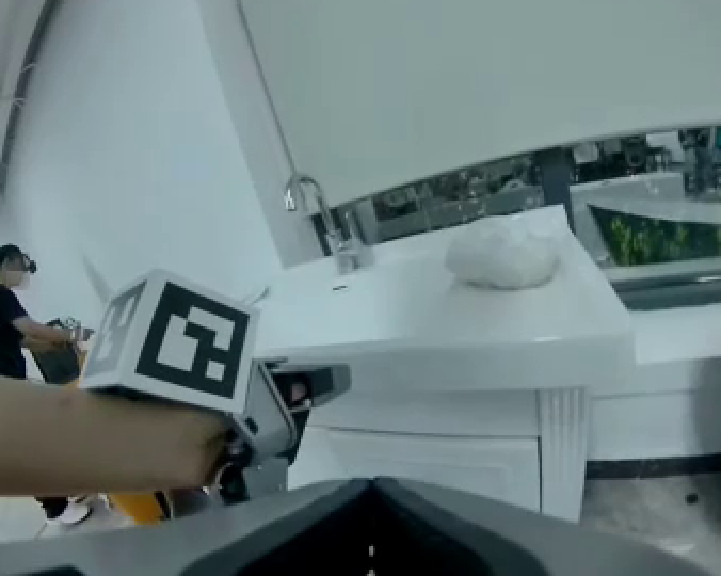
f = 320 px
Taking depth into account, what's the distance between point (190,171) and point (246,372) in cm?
approx 109 cm

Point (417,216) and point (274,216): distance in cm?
Best guess: 72 cm.

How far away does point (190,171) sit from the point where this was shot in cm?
Somewhere near 101 cm.

